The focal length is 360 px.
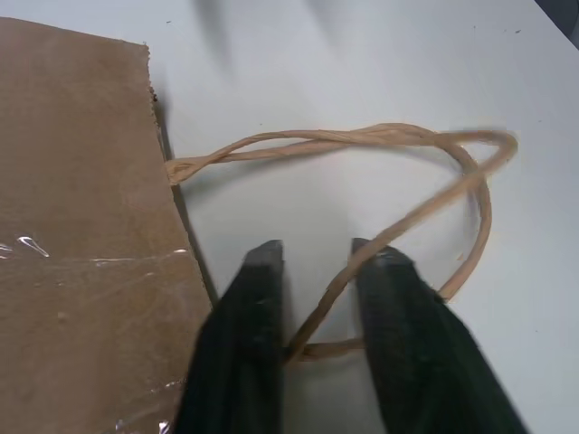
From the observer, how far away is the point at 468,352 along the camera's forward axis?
6.2 cm

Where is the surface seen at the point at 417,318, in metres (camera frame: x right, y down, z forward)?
(0.024, 0.018, 0.067)

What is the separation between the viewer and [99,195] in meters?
0.105

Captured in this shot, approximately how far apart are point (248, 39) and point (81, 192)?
0.328 ft

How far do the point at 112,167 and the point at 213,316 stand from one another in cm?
6.6

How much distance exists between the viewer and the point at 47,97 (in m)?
0.115

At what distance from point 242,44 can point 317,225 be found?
0.096 meters

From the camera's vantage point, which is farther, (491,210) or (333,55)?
(333,55)

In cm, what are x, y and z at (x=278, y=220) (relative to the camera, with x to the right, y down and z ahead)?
(-0.4, 0.0, 11.5)

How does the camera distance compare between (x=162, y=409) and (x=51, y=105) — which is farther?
(x=51, y=105)

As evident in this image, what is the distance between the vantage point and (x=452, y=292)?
0.308 ft

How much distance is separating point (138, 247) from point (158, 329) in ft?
0.079

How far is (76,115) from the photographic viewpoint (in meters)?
0.116

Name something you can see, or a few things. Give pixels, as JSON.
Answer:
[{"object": "handle", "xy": [404, 225]}]

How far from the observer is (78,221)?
100 mm

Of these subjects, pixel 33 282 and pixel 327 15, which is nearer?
pixel 33 282

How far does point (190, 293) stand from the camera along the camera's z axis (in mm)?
97

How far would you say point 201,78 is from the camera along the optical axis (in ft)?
0.504
